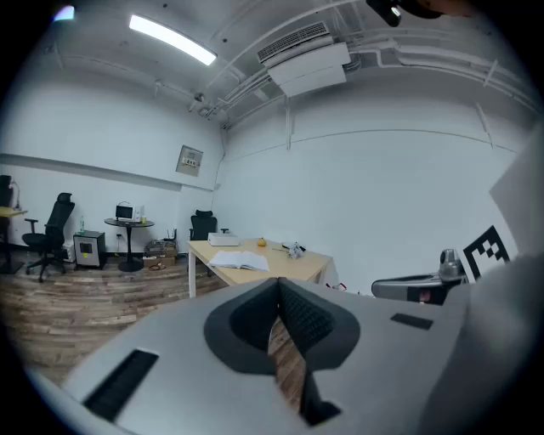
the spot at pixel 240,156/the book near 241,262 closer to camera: the book near 241,262
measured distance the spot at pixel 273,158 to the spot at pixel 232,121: 1.68 m
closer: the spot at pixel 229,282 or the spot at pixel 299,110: the spot at pixel 229,282
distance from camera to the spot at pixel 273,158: 1.79 m
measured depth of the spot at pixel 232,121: 2.42 m
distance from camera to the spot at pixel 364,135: 1.07 m
